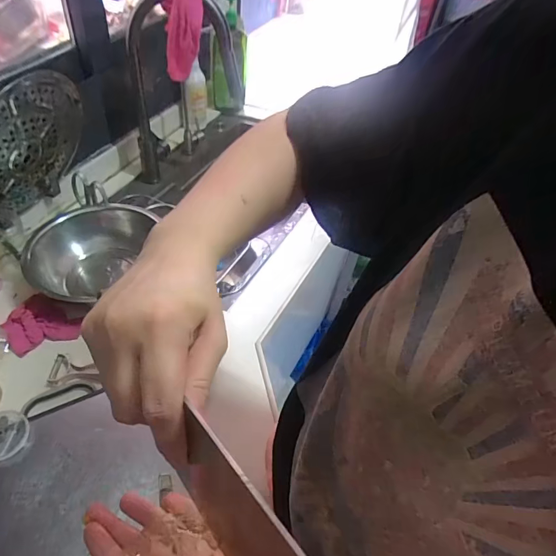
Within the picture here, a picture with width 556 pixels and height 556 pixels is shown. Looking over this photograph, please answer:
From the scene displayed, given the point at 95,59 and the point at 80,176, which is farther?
the point at 95,59

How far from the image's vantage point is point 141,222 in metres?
0.865

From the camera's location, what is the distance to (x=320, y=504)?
34.1cm

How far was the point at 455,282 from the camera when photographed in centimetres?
26.0

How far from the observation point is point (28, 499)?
465 mm

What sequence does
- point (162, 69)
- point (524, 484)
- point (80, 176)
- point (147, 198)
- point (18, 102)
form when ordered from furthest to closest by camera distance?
point (162, 69) > point (147, 198) > point (80, 176) > point (18, 102) > point (524, 484)

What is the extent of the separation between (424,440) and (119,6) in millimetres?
1567

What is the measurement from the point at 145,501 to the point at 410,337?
209mm

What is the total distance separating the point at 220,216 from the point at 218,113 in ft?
4.191

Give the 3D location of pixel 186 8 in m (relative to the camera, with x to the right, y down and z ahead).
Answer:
(-0.188, -0.505, 0.858)

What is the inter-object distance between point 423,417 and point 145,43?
1.243 m

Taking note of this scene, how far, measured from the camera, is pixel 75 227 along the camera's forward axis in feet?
2.674

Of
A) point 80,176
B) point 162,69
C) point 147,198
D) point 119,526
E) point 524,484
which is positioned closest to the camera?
point 524,484

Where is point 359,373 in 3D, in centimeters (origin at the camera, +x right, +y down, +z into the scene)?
(5.5, 6.9, 28.9)

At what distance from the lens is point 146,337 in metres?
0.191

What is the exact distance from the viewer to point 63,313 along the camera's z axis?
28.52 inches

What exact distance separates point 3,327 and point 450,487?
2.413 feet

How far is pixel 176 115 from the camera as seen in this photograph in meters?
1.328

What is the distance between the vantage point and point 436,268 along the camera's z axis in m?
0.266

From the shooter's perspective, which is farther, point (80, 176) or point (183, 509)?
point (80, 176)

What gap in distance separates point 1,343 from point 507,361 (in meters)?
0.727

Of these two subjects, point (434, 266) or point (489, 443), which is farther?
point (434, 266)

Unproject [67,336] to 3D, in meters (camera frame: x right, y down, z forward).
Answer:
(-0.395, 0.109, 0.698)
